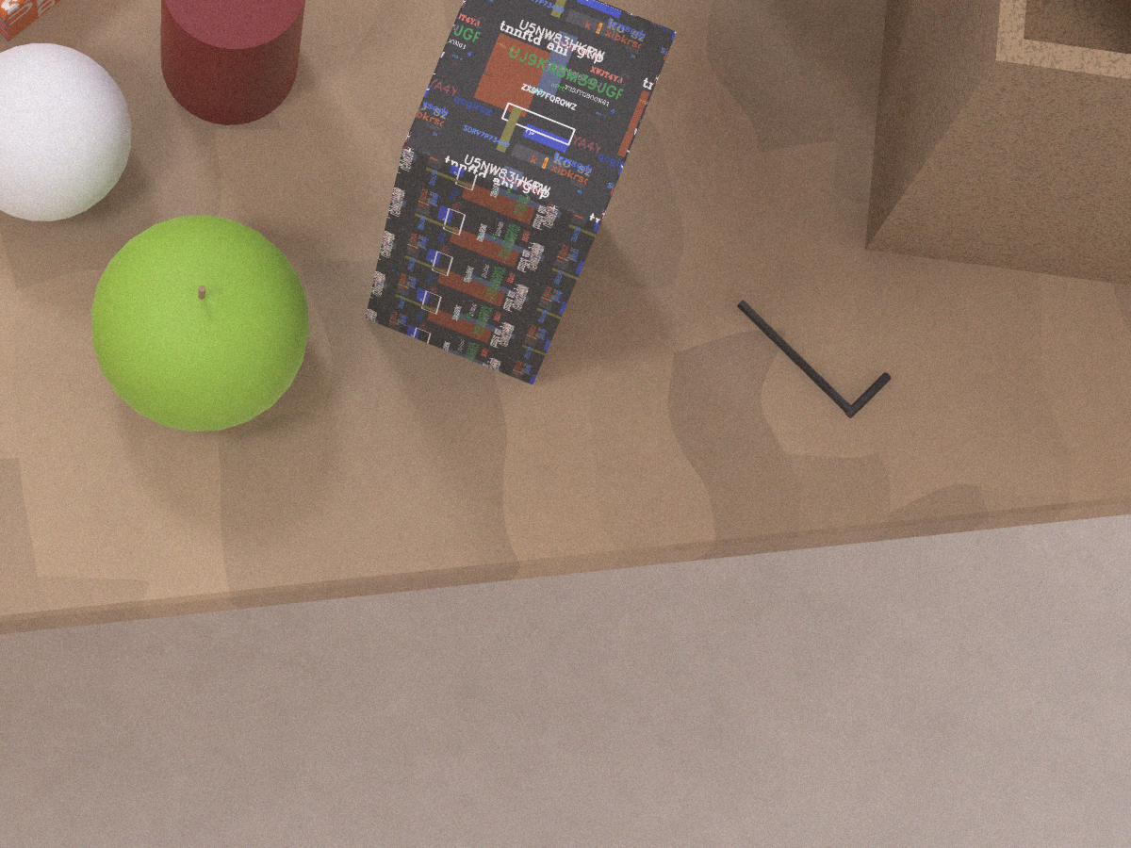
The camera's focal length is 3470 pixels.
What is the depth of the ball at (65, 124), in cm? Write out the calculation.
Physical size ≈ 6.3 cm
Edges: (65, 47), (65, 218)
Apparent size = 218 - 47 = 171 px
Depth = focal length * physical size / apparent size = 3470 * 6.3 / 171 = 127.8 cm
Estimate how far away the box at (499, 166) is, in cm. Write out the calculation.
Physical size ≈ 6.9 cm
Edges: (410, 131), (606, 208)
Apparent size = sqrt((606 - 410)^2 + (208 - 131)^2) = 211 px
Depth = focal length * physical size / apparent size = 3470 * 6.9 / 211 = 113.5 cm
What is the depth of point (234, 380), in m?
1.260
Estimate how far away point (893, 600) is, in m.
2.267
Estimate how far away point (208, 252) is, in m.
1.260
